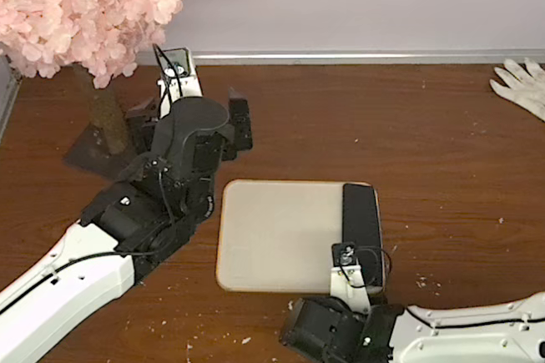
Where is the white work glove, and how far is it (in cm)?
(527, 88), 117.9 cm
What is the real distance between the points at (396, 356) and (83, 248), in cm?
32.1
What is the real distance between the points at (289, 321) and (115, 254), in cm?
26.2
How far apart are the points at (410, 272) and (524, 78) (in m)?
0.498
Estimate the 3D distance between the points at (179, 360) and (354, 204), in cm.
36.6
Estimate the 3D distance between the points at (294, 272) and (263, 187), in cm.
16.3
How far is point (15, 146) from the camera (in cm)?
111.7
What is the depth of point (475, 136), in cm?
111.5
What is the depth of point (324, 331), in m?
0.680
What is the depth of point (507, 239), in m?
0.976
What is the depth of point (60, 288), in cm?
48.5
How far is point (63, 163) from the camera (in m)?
1.077
